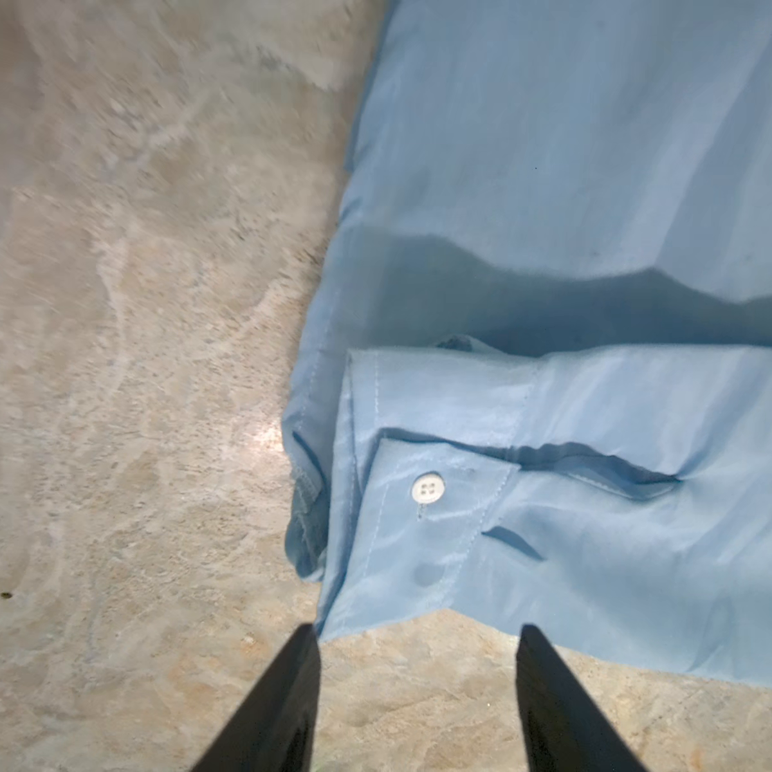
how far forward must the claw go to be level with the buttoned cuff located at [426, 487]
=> About 2.1 inches, forward only.
